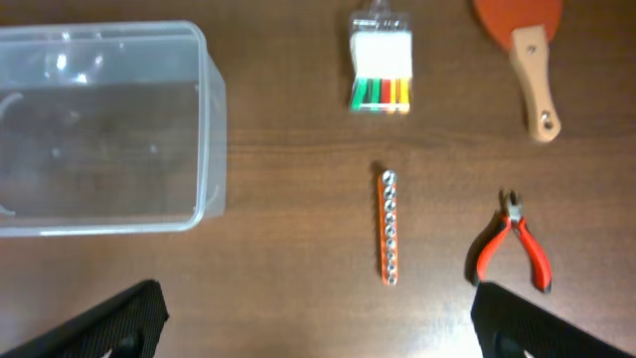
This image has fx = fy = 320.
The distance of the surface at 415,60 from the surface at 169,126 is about 12 inches.
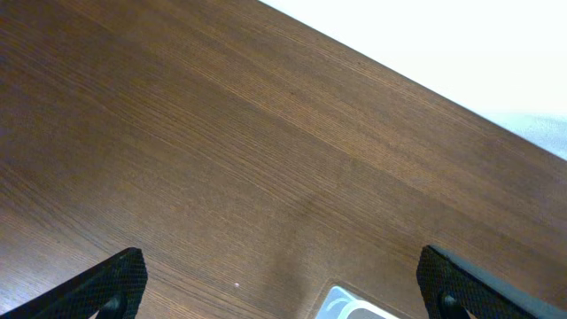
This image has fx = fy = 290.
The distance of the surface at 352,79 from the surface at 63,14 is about 17 inches.
